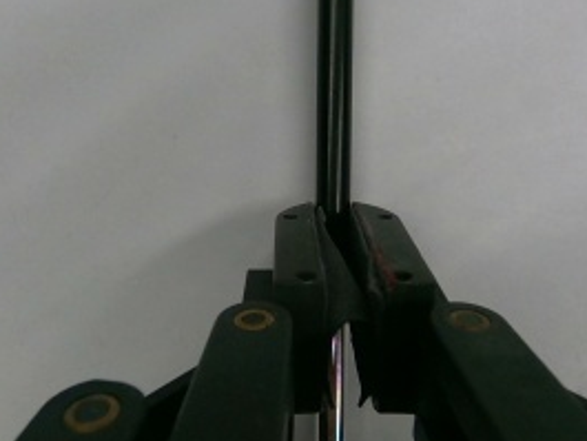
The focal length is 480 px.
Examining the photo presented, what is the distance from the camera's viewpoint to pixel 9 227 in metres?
0.107

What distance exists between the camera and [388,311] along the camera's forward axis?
2.97 inches

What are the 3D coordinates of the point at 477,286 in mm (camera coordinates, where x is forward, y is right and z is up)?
(109, 41, -15)

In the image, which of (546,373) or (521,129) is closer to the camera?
(546,373)

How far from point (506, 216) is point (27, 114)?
0.110m

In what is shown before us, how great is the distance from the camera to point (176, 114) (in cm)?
10.6

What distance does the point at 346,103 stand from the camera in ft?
0.345

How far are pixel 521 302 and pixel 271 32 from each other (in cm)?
8.3

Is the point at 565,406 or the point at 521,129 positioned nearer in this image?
the point at 565,406

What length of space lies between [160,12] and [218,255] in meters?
0.056

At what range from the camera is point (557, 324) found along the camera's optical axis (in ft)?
0.360

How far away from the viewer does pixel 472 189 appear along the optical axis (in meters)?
0.108

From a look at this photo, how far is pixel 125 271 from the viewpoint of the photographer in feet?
0.353

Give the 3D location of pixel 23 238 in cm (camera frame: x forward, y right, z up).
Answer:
(10.7, -6.1, -0.4)

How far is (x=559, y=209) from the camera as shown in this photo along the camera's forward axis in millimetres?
108

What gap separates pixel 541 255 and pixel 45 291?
11.3 centimetres

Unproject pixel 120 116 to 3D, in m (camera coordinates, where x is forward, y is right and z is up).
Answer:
(0.106, -0.039, 0.023)

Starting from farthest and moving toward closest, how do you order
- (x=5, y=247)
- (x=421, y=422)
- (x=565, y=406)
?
(x=5, y=247) > (x=421, y=422) > (x=565, y=406)

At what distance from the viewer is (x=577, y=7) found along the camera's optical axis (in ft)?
0.349

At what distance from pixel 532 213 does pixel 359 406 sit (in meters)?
0.058

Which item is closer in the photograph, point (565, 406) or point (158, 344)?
point (565, 406)

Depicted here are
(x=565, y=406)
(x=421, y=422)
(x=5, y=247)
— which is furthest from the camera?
(x=5, y=247)
